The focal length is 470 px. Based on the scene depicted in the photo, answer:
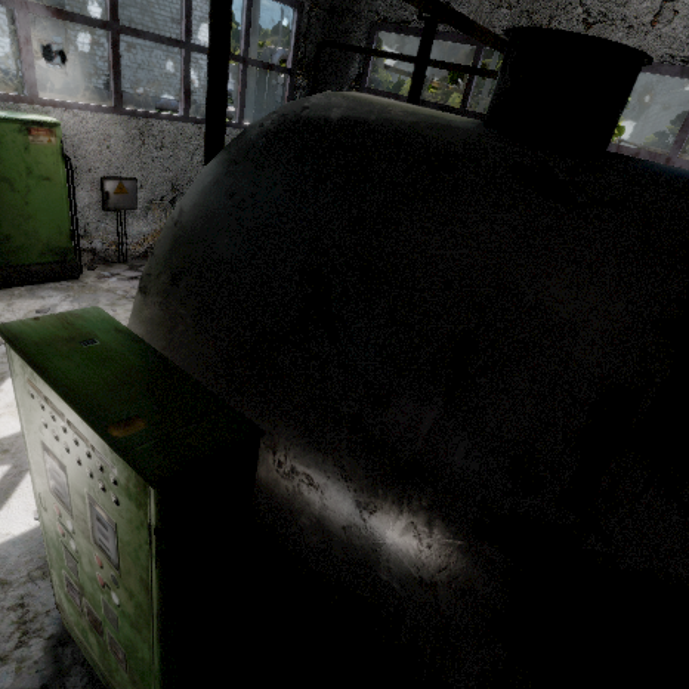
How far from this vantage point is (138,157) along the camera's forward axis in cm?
902

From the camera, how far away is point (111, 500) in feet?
6.55

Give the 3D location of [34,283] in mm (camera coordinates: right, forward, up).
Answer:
(-5093, 8049, 964)

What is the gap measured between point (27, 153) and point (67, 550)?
681cm

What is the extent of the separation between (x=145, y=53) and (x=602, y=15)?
101 ft

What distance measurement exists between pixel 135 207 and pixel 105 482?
8.48 m

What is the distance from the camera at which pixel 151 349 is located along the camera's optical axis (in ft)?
7.76

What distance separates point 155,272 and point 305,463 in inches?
55.9

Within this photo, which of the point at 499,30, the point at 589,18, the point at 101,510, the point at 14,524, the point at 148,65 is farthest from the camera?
the point at 148,65

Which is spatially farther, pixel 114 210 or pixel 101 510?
pixel 114 210

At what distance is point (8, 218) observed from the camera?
293 inches

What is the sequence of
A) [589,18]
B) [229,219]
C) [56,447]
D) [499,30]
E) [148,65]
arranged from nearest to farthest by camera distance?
1. [56,447]
2. [229,219]
3. [589,18]
4. [499,30]
5. [148,65]

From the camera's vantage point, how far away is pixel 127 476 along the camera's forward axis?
5.95 ft

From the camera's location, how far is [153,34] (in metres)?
8.44

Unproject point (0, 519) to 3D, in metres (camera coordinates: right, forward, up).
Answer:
(-2.97, 4.10, -1.54)

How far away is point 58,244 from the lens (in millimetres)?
8125

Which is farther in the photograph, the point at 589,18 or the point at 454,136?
the point at 589,18

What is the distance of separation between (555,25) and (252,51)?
1079 cm

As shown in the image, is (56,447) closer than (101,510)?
No

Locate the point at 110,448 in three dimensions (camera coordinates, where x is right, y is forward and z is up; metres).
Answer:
(-0.91, 1.85, -0.42)

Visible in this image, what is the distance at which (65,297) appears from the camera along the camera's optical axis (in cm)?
786

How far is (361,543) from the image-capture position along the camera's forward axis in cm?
195

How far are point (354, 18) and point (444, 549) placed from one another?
12.0 m
